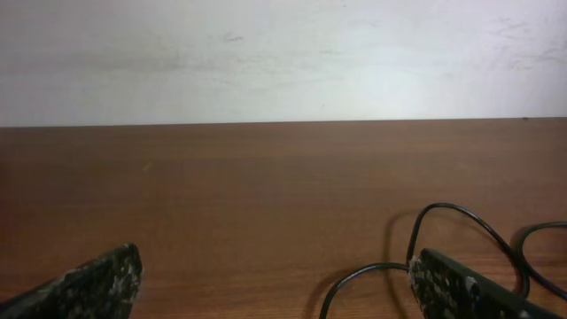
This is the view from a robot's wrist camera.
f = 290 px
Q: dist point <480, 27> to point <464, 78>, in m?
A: Just about 0.100 meters.
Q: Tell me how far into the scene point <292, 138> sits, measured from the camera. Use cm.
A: Depth: 55.5 centimeters.
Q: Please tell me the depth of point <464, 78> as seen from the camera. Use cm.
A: 60.7 centimeters, roughly.
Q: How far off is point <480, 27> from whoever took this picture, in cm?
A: Estimated at 55.8 centimeters.
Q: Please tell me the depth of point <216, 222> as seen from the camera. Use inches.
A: Roughly 13.9 inches from the viewpoint.
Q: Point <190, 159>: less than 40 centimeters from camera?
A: nope
